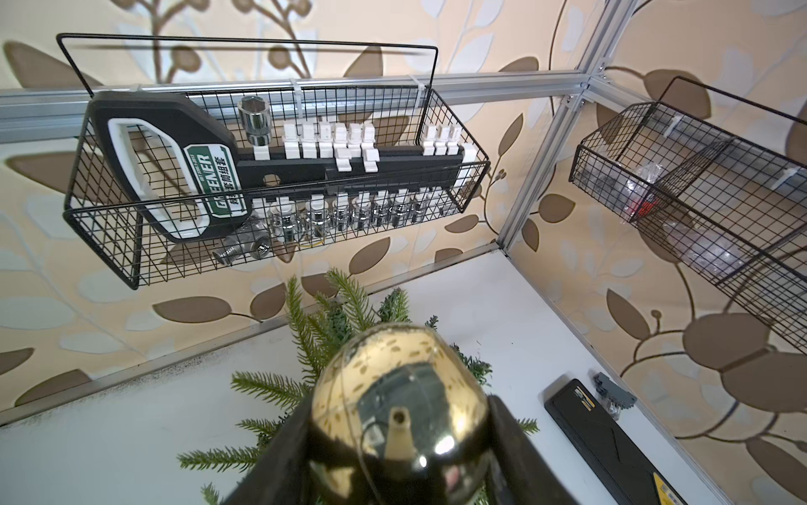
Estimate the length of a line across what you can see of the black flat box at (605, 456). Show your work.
Physical size ≈ 9.0 cm
Edges: (591, 469), (628, 436)
Size in pixels = sqrt((628 - 591)^2 + (469 - 436)^2) = 50 px
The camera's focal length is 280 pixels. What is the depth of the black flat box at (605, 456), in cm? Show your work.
Distance = focal length * physical size / size in pixels = 280 * 9.0 / 50 = 50.4 cm
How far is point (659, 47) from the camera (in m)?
0.458
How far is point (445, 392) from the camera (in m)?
0.075
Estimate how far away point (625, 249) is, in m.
0.580
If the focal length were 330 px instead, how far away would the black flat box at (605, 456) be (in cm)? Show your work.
Distance = focal length * physical size / size in pixels = 330 * 9.0 / 50 = 59.4 cm
